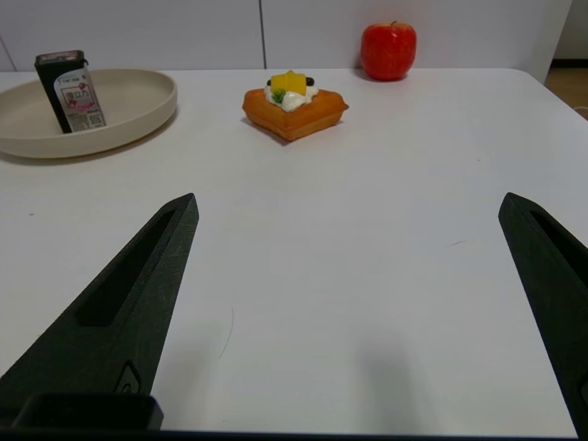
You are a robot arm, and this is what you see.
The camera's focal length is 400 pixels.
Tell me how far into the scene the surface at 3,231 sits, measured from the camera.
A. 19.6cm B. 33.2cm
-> B. 33.2cm
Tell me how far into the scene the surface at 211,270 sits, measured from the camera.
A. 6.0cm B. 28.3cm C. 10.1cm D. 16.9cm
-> B. 28.3cm
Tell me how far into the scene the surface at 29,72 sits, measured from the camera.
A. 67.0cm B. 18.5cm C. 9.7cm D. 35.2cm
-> A. 67.0cm
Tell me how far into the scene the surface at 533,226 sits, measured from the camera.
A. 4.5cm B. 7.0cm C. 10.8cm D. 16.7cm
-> C. 10.8cm
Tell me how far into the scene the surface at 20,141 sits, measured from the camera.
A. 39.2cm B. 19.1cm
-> A. 39.2cm
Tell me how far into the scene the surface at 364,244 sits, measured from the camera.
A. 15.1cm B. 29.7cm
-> B. 29.7cm
